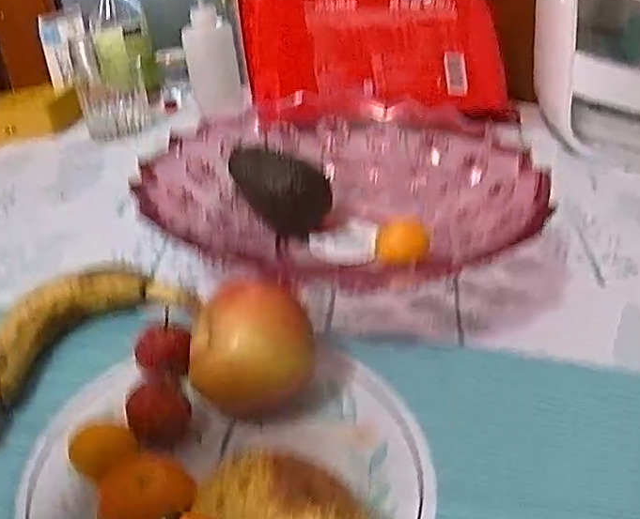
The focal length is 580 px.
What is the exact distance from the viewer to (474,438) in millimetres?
272

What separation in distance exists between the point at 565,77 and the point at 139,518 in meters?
0.56

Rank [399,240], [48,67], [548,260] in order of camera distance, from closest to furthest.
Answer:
[399,240] < [548,260] < [48,67]

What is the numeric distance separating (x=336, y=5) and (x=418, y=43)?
0.09 meters

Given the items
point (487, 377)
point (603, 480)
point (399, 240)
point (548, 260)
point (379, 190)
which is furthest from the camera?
point (379, 190)

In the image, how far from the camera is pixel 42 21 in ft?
2.43

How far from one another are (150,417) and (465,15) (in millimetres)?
545

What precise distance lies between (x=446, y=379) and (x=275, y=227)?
165mm

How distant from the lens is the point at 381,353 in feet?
1.06

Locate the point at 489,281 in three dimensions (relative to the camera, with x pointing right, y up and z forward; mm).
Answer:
(115, -9, 383)

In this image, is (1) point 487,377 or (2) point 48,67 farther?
(2) point 48,67

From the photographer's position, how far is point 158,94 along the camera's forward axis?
2.421 ft

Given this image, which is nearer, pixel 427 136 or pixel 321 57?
pixel 427 136

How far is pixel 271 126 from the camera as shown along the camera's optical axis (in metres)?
0.48

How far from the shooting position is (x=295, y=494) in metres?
0.18

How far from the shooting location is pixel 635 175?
559 millimetres

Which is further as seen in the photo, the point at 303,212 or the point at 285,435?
the point at 303,212

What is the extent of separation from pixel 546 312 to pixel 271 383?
20.2cm

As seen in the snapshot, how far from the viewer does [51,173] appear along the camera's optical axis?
0.57 m

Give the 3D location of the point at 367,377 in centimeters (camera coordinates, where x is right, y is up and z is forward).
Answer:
(2.6, -6.3, 30.6)

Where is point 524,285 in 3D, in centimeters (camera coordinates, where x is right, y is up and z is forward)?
(14.1, -1.1, 38.0)

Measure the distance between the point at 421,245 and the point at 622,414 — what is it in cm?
16.3

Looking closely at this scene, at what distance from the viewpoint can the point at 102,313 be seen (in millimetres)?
356
